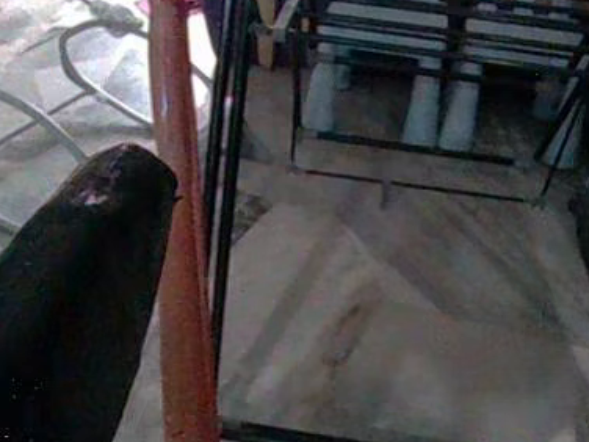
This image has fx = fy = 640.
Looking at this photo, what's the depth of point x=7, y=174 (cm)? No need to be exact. 125 cm
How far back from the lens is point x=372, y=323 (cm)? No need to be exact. 103 cm
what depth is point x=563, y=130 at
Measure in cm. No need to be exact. 135 cm
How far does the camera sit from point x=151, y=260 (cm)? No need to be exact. 9 cm
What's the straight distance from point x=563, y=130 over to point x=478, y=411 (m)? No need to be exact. 0.71 m
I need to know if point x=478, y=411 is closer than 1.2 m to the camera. yes
